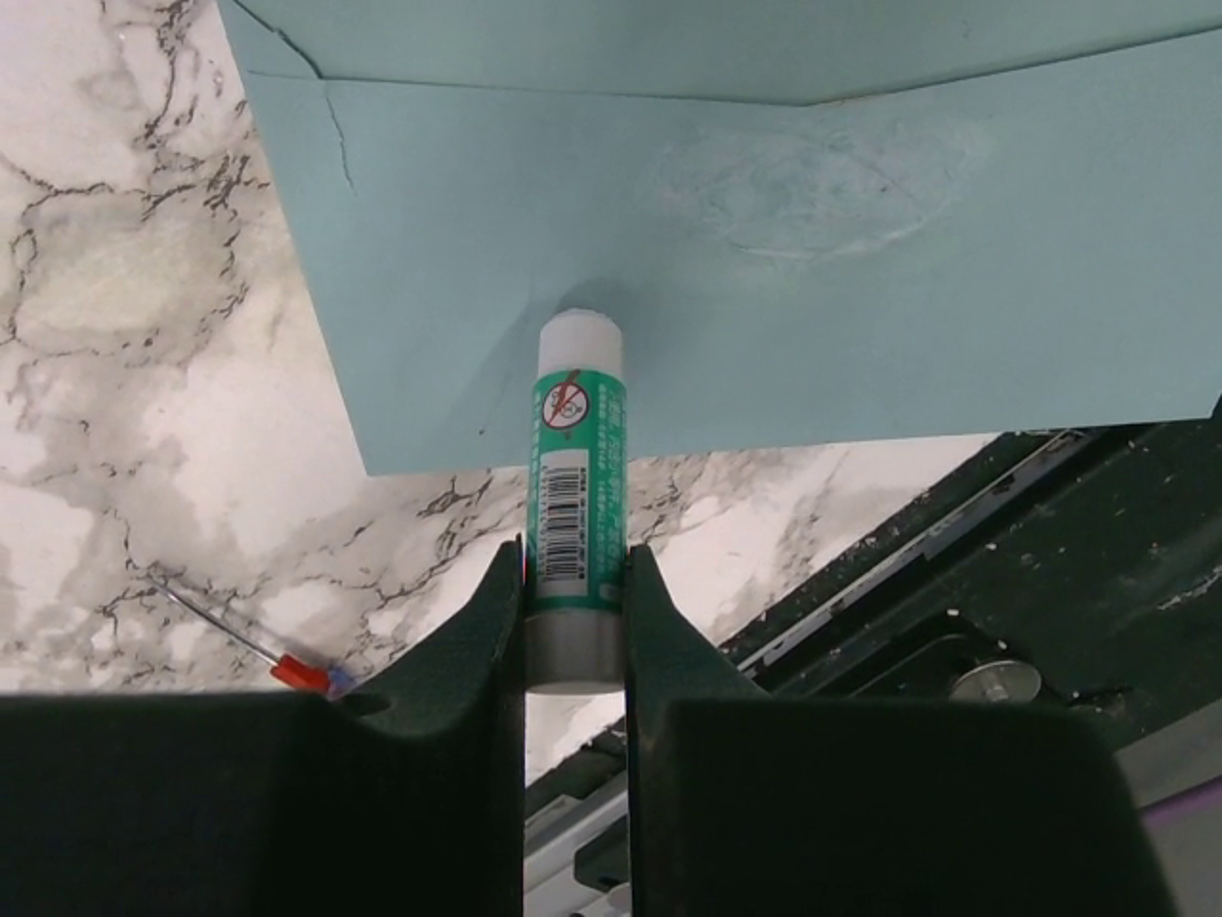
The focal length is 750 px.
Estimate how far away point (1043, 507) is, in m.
0.213
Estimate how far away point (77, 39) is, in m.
0.138
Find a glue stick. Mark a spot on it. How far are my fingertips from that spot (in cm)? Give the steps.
Where the fingertips would meet: at (583, 562), depth ≈ 14.9 cm
Glue stick: at (579, 444), depth ≈ 14.0 cm
Forward = object depth - fingertip depth = 14.0 - 14.9 = -0.9 cm
Right of the fingertips ≈ 0.0 cm
Down from the fingertips ≈ -2.3 cm
Distance = sqrt(forward^2 + right^2 + down^2) = sqrt((-0.9)^2 + 0.0^2 + (-2.3)^2) = 2.5 cm
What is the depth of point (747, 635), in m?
0.245
